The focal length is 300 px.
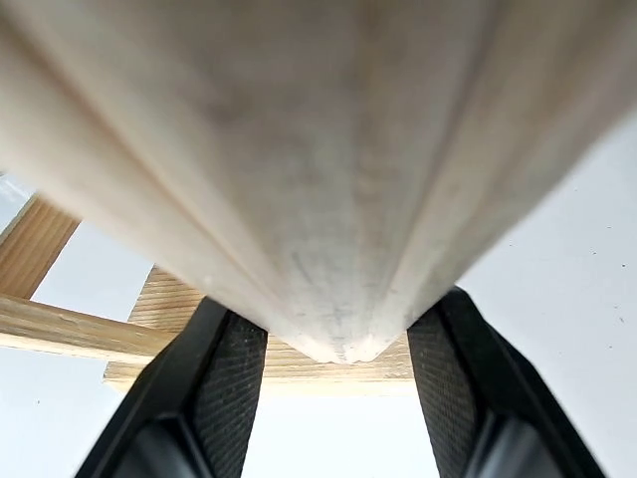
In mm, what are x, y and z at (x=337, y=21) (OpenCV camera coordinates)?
(1, -24, 30)

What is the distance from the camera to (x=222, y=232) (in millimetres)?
51

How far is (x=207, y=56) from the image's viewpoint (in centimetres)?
3.3

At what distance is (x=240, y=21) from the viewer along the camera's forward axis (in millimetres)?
31

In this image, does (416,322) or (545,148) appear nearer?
(545,148)

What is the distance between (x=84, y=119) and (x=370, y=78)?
0.117 feet

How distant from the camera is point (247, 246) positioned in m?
0.053

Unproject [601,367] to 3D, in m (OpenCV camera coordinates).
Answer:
(0.168, 0.067, 0.183)

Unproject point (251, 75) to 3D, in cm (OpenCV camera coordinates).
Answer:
(-0.9, -2.0, 3.4)

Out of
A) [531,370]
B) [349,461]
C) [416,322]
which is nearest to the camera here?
[531,370]

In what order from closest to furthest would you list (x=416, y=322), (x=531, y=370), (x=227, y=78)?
(x=227, y=78) < (x=531, y=370) < (x=416, y=322)

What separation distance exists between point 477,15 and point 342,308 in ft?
0.167

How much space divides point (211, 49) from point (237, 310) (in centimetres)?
5.1

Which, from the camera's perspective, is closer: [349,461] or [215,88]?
[215,88]

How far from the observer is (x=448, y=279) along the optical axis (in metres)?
0.063

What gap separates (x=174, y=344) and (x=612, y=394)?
23.6 cm

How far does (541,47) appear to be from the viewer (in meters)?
0.032

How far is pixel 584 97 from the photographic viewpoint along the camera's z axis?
0.038m

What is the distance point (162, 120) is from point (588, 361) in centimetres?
24.9

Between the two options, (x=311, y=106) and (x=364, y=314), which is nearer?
(x=311, y=106)

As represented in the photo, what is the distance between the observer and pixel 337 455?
0.617 ft

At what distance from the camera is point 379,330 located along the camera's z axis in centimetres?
7.5
